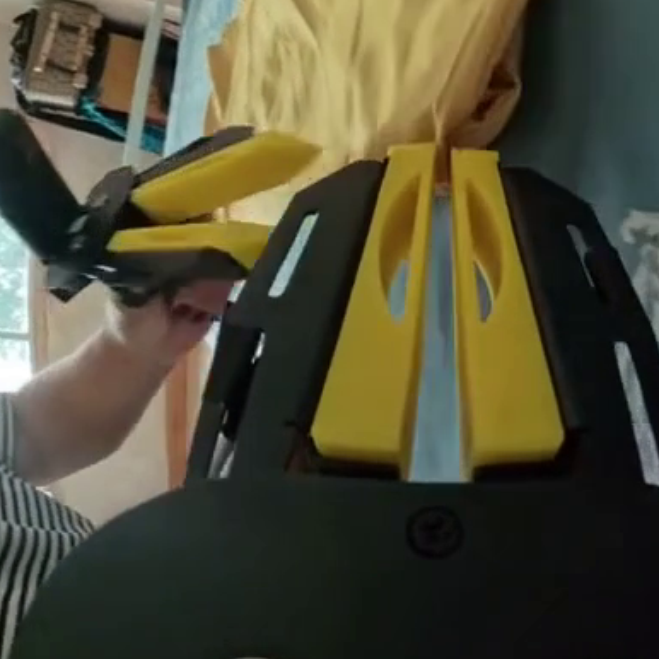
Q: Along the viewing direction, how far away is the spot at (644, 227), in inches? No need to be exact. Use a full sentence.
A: Looking through the camera, the spot at (644, 227) is about 6 in away.
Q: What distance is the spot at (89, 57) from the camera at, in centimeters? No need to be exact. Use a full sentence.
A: From the viewpoint of this photo, the spot at (89, 57) is 214 cm away.
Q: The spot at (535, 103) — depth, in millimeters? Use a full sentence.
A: From the lens, the spot at (535, 103) is about 198 mm away.
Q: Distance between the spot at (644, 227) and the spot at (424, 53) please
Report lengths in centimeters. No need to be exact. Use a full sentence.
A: distance from the spot at (644, 227) to the spot at (424, 53) is roughly 17 cm
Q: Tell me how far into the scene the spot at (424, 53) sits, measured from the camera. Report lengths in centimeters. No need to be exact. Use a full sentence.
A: The spot at (424, 53) has a depth from the camera of 25 cm.
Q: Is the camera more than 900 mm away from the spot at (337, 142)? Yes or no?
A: No
